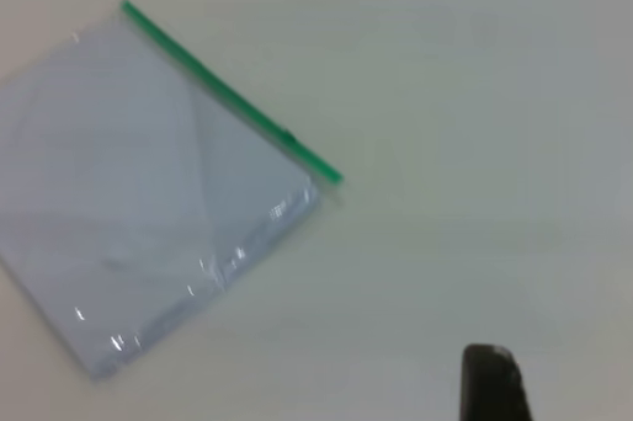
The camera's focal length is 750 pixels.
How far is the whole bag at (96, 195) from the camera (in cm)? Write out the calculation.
True size ≈ 22.3 cm
Endpoints: (8, 266), (231, 90)
Size in the image = √((231 − 8)² + (266 − 90)²) = 284 px
Depth = focal length × true size ÷ size in the image = 750 × 22.3 ÷ 284 = 58.9 cm
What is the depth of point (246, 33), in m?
0.68
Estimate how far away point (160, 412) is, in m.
0.49
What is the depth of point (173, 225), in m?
0.57
